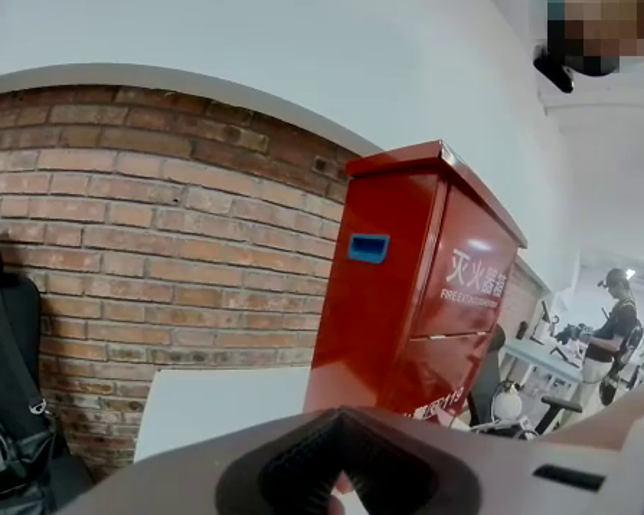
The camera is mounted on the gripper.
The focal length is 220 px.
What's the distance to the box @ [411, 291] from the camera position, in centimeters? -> 22.2 centimeters
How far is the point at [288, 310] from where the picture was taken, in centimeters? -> 62.2 centimeters
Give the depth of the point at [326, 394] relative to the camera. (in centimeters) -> 32.2 centimeters
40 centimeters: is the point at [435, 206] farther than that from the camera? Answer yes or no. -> no
